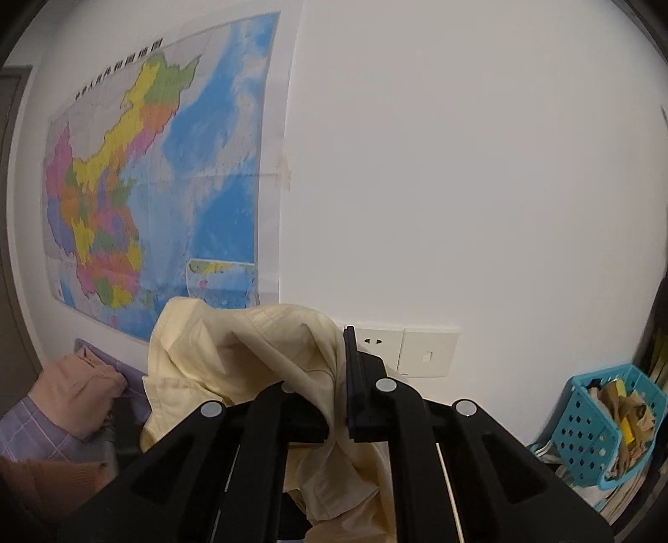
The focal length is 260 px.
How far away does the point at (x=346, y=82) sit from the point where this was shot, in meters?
0.275
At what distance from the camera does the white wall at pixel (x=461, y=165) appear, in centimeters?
28.3
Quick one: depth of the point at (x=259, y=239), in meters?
0.329
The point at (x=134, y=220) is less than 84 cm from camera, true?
Yes.
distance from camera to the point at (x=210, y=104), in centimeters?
28.9
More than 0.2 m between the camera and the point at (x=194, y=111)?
Yes.
